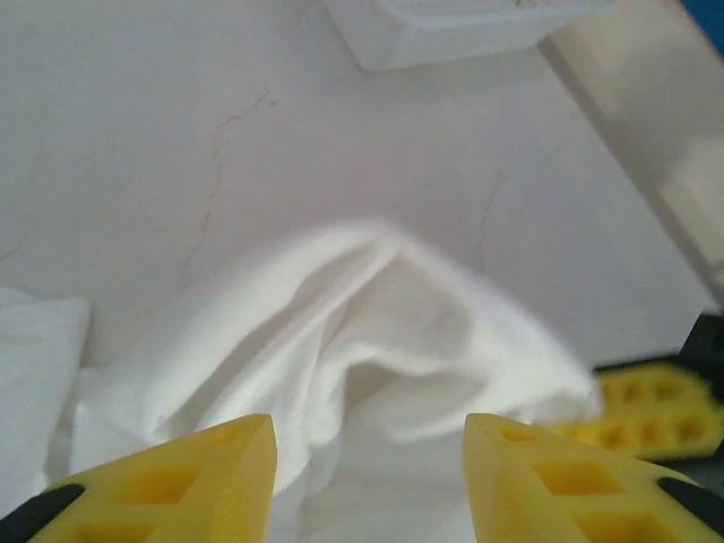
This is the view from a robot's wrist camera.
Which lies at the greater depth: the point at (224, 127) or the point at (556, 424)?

Between the point at (224, 127) and the point at (556, 424), the more distant from the lens is the point at (224, 127).

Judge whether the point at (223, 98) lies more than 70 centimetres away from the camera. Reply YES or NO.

NO

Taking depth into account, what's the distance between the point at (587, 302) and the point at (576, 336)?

The actual distance between the point at (587, 302) and the point at (576, 336) is close to 4.6 centimetres.

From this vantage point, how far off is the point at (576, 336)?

Looking through the camera, the point at (576, 336) is about 44.6 centimetres away.

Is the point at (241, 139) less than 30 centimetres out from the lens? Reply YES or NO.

NO

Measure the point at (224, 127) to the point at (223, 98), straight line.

As the crow flies, the point at (224, 127) to the point at (223, 98) is 2.9 centimetres.

